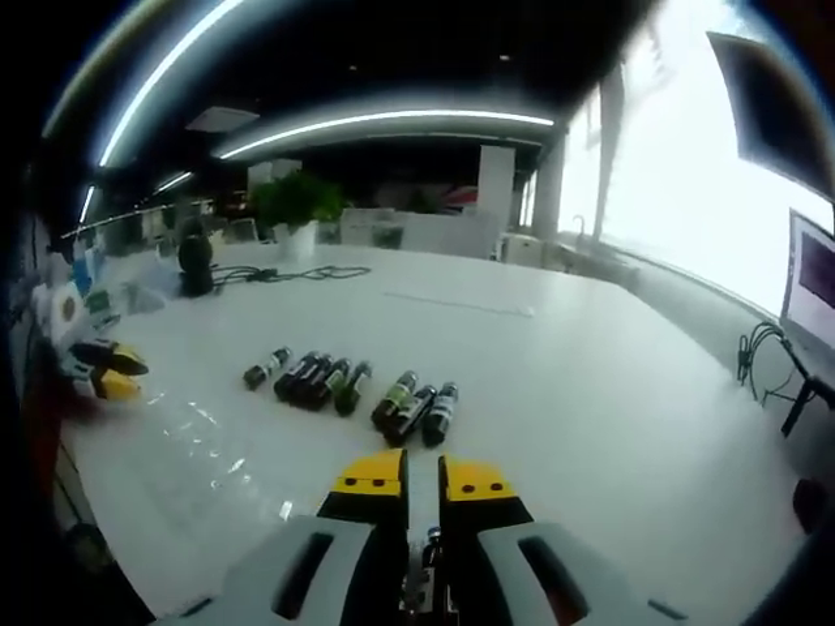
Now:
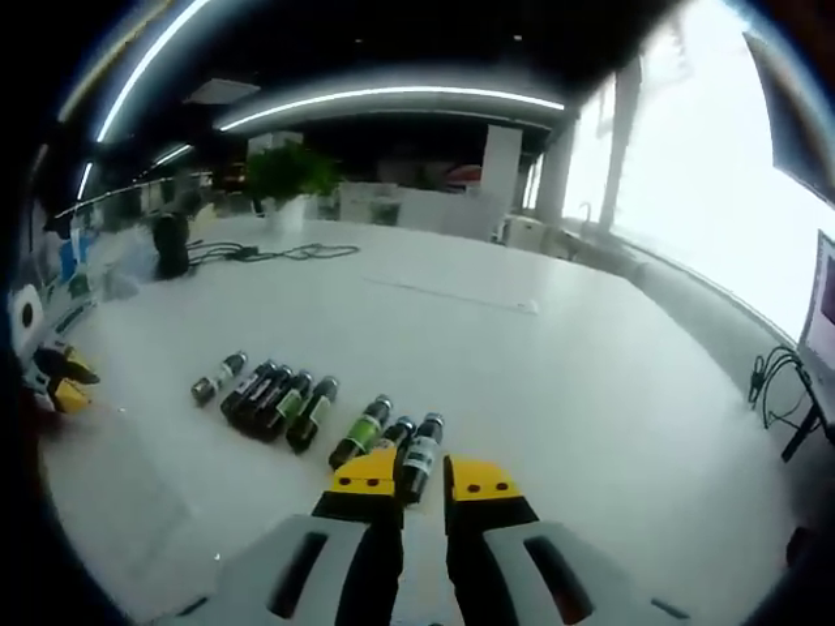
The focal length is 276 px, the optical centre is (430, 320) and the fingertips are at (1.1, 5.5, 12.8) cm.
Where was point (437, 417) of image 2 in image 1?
[454, 386]
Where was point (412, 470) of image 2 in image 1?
[438, 417]
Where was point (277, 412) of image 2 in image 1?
[325, 386]
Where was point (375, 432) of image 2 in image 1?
[406, 395]
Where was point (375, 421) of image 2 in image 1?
[405, 388]
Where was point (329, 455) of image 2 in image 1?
[370, 415]
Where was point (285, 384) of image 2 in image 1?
[328, 368]
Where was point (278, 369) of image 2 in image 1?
[321, 358]
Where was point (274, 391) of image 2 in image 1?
[321, 372]
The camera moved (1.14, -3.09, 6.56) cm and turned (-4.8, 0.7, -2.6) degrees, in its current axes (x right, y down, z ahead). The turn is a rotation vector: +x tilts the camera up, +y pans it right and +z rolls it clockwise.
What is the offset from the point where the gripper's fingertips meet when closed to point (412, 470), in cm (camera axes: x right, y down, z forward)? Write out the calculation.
In image 1: (438, 417)
Lens distortion: too large to triangulate
Estimated depth ≈ 14.7 cm
Right of the camera ≈ -1.1 cm
Down from the camera ≈ 8.9 cm
From the fingertips = (right, down, depth) − fingertips = (-1.1, 8.9, 14.7) − (1.1, 5.5, 12.8) = (-2.2, 3.4, 1.9) cm
Between the fingers? no
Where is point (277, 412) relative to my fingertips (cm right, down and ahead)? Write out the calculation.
In image 1: (325, 386)
Lens distortion: too large to triangulate
Estimated depth ≈ 16.9 cm
Right of the camera ≈ -11.1 cm
Down from the camera ≈ 6.7 cm
From the fingertips = (right, down, depth) − fingertips = (-11.1, 6.7, 16.9) − (1.1, 5.5, 12.8) = (-12.2, 1.2, 4.1) cm
Between the fingers? no
